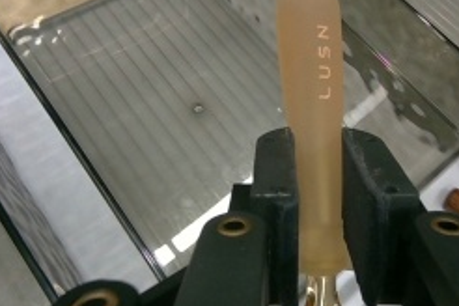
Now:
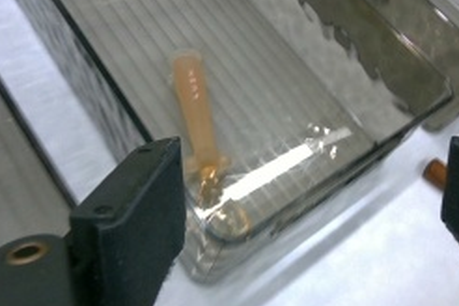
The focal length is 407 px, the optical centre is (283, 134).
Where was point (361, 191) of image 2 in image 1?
hidden
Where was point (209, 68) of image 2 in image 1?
[215, 114]
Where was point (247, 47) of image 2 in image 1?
[252, 85]
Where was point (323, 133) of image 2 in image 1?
hidden
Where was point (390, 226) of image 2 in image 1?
hidden
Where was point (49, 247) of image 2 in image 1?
on the gripper
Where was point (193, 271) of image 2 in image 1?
out of view
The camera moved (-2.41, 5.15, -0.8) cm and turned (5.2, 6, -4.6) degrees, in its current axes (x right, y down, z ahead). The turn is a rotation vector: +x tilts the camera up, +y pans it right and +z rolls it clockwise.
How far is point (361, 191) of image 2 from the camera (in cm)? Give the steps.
In image 1: hidden, so can't triangulate
Depth by eye: about 25.8 cm
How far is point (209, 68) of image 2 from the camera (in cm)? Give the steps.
In image 1: (215, 114)
Lens distortion: small
With the camera's turn undone = (215, 114) rotated by (-5.2, -6, 4.6) degrees = (171, 144)
Disparity in y = 144 - 68 = 76 px
Pixels from centre = 144 - 134 = 10 px
Depth = (focal length * move down - pixels from centre * move ahead) / disparity = (407 * 5.15 - 10 * (-0.8)) / 76 = (2096.05 - (-8)) / 76 = 2104.05 / 76 = 27.7 cm
